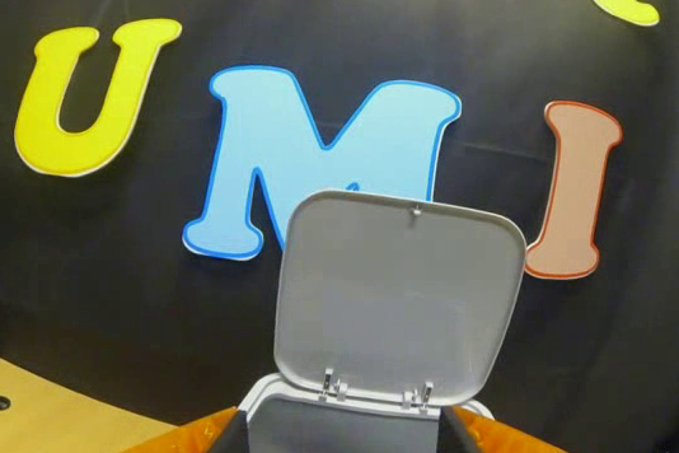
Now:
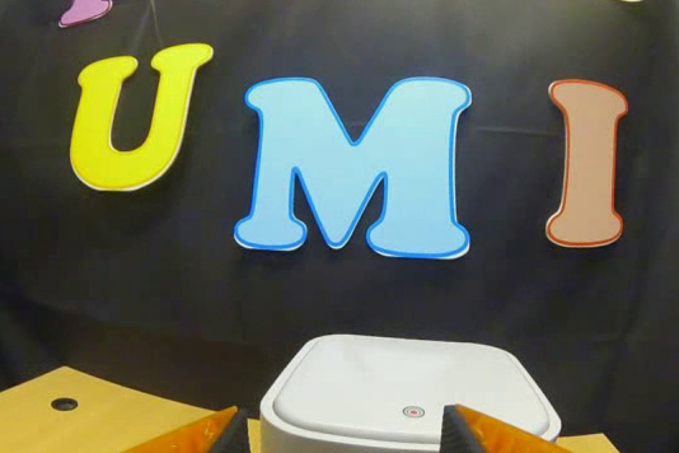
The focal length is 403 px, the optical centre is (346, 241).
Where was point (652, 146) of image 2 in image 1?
[639, 180]
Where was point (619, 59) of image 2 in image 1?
[620, 84]
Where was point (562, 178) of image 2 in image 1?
[546, 206]
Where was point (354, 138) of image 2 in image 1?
[326, 141]
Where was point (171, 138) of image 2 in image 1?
[123, 121]
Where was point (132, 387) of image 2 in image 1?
[68, 388]
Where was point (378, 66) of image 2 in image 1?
[363, 64]
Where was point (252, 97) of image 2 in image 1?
[217, 84]
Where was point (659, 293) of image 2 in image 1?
[625, 328]
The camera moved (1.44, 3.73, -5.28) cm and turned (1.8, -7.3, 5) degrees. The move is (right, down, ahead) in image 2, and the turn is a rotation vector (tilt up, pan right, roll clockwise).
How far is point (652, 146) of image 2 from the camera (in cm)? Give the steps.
In image 1: (639, 180)
Lens distortion: too large to triangulate
Estimated depth ~ 50.4 cm
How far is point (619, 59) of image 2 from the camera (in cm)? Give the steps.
In image 1: (620, 84)
Lens distortion: too large to triangulate
Estimated depth ~ 49.2 cm
